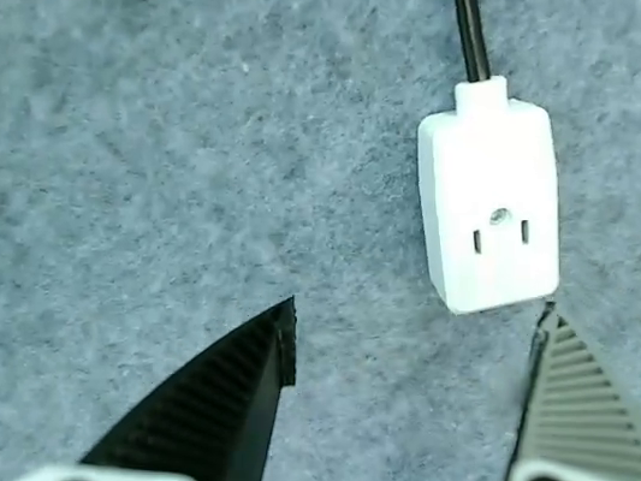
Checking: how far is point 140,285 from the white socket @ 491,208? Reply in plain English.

98 millimeters or so.

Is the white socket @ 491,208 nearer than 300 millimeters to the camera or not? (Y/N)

Y.

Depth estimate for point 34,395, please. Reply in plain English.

The depth is 173 millimeters.

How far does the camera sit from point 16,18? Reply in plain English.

Depth: 119 millimeters.

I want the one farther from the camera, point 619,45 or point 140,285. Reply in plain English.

My answer is point 140,285.

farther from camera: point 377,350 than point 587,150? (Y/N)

Y.

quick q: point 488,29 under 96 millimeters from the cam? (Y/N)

N.

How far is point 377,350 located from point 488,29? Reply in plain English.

Best guess: 99 millimeters.

